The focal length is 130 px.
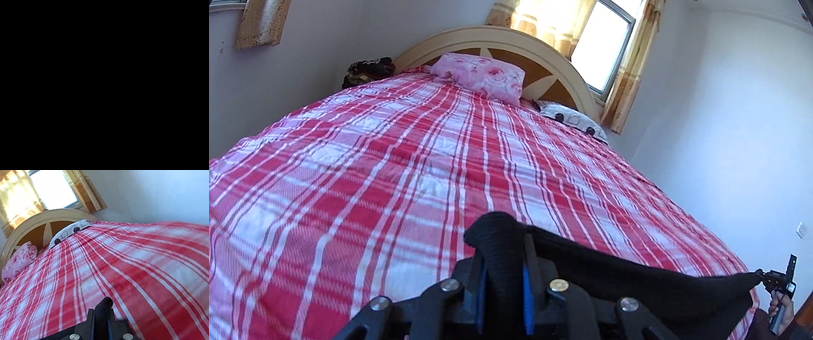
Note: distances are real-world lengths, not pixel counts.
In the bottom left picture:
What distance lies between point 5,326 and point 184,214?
5.637 feet

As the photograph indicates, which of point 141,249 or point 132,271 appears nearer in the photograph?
point 132,271

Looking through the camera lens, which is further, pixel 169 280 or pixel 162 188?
pixel 162 188

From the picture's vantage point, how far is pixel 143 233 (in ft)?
1.673

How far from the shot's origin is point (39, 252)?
162.0 centimetres

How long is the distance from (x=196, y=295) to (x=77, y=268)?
0.452 metres

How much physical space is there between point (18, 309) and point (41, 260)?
2.263 ft

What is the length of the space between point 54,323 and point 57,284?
24.6cm

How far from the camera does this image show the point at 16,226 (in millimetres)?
1564

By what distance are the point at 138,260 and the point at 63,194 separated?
1910 millimetres

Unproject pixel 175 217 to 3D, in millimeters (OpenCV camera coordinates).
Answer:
(842, -487, 1311)

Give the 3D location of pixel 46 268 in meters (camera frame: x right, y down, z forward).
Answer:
(-0.374, 0.075, 0.757)

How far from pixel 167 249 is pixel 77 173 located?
1846mm

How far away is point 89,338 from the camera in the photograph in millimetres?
70

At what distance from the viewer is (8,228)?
1.502m

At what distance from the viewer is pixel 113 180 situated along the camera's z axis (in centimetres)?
188.3

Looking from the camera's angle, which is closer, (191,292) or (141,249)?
(191,292)

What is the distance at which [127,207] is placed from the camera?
2.078 m

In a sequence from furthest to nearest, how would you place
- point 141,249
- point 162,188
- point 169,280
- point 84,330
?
point 162,188 > point 141,249 > point 169,280 > point 84,330

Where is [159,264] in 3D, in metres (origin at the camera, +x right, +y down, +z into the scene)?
(0.118, 0.016, 0.253)

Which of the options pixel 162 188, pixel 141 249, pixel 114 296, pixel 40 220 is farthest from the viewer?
pixel 40 220

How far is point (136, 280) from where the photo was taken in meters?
0.236

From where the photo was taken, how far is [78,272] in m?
0.476
